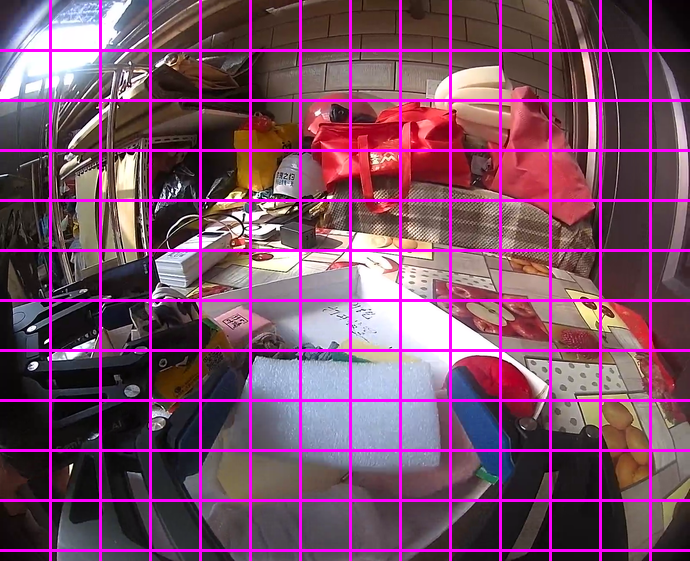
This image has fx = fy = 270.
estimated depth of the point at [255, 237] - 0.51m
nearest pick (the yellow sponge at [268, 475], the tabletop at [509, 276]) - the yellow sponge
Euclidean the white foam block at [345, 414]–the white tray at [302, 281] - 0.20m
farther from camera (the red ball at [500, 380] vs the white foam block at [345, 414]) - the red ball
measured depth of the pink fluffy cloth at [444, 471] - 0.10m
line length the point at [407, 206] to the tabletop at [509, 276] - 0.31m
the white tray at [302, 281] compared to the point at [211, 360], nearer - the point at [211, 360]
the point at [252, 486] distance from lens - 0.10m
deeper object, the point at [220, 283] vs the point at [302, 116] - the point at [302, 116]
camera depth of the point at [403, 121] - 0.53m
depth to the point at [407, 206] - 0.62m
